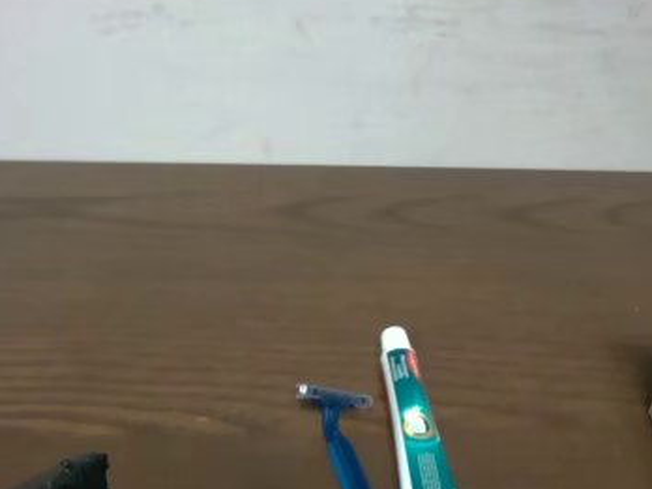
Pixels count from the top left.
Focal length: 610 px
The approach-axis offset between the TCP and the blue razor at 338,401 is 19.8 cm.
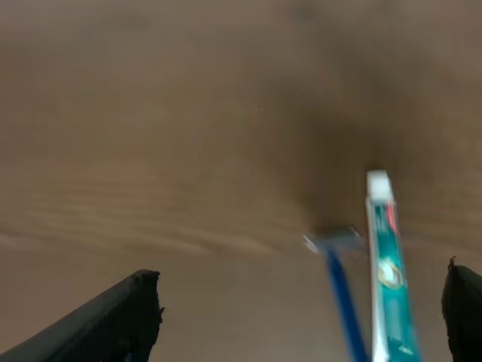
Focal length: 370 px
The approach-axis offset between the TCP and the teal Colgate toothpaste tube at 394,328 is 11.1 cm.
